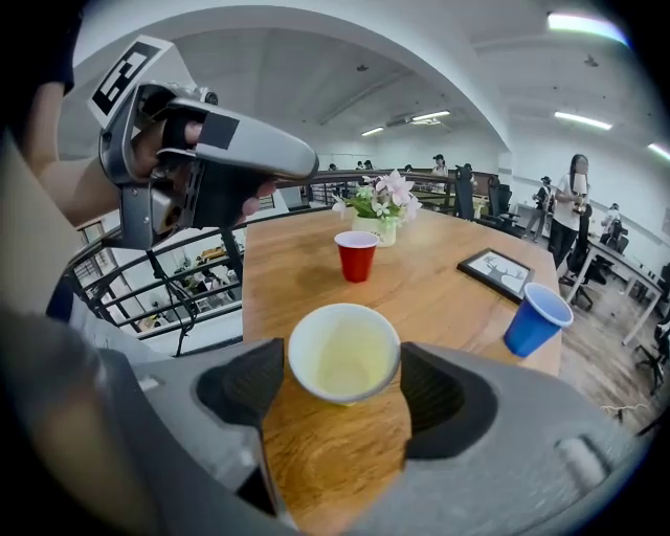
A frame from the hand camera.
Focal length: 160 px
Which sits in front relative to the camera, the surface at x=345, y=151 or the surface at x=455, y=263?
Of the surface at x=345, y=151 and the surface at x=455, y=263, the shallower in depth is the surface at x=455, y=263.
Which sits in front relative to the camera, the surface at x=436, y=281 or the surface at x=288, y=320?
Of the surface at x=436, y=281 and the surface at x=288, y=320, the shallower in depth is the surface at x=288, y=320.
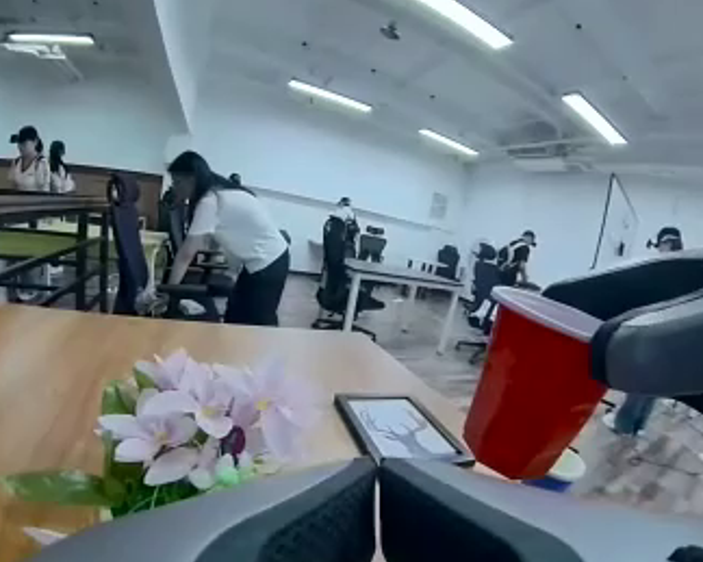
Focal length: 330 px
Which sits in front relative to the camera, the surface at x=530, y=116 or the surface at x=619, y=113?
Of the surface at x=530, y=116 and the surface at x=619, y=113, the shallower in depth is the surface at x=619, y=113.
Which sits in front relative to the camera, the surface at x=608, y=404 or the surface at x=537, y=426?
Of the surface at x=608, y=404 and the surface at x=537, y=426, the shallower in depth is the surface at x=537, y=426.
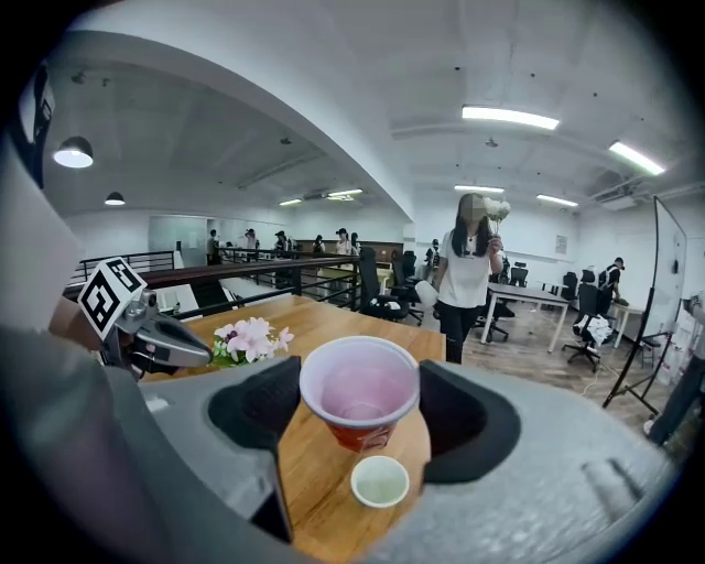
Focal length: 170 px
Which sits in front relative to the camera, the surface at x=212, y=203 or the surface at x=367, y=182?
Of the surface at x=212, y=203 and the surface at x=367, y=182, the shallower in depth is the surface at x=367, y=182.
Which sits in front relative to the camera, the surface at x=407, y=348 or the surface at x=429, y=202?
Of the surface at x=407, y=348 and the surface at x=429, y=202, the shallower in depth is the surface at x=407, y=348.
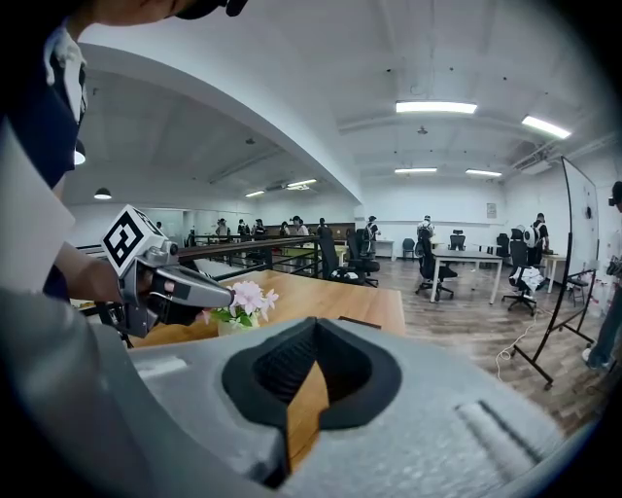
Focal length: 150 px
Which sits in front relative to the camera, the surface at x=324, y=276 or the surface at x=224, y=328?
Of the surface at x=324, y=276 and the surface at x=224, y=328, the shallower in depth is the surface at x=224, y=328.
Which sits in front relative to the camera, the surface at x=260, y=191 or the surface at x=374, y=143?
Of the surface at x=260, y=191 and the surface at x=374, y=143, the shallower in depth is the surface at x=374, y=143.
